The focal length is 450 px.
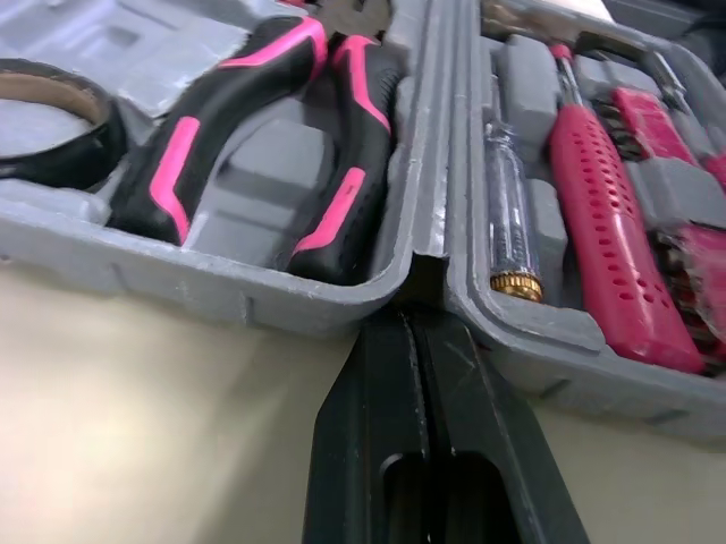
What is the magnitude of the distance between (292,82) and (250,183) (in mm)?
35

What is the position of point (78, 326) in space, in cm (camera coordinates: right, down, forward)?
(-6.0, 1.1, 9.2)

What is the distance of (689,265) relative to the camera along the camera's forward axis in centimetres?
11.1

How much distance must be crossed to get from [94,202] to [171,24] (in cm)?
8.3

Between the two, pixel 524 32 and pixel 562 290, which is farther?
pixel 524 32

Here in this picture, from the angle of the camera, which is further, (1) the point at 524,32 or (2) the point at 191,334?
(1) the point at 524,32

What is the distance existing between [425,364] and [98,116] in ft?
0.28

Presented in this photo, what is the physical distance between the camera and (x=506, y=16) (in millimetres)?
188

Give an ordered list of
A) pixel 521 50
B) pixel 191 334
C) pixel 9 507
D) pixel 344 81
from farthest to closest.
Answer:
1. pixel 521 50
2. pixel 344 81
3. pixel 191 334
4. pixel 9 507

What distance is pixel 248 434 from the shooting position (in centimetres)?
8.6

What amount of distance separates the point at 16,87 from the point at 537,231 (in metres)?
0.12

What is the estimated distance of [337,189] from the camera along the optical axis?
9.4 centimetres

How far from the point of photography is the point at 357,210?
0.297ft

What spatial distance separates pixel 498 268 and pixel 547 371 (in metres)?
0.02

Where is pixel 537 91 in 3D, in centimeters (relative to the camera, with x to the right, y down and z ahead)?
(5.9, -6.2, 14.9)

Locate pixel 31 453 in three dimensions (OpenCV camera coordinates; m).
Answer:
(-0.059, 0.032, 0.077)

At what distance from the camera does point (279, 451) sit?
85mm

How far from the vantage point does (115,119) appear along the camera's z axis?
0.308 feet

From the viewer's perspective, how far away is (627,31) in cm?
19.6

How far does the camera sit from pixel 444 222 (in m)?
0.09

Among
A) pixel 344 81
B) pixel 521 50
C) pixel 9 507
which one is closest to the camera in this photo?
pixel 9 507

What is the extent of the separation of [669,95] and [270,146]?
16.7 centimetres

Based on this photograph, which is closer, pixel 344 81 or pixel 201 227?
pixel 201 227
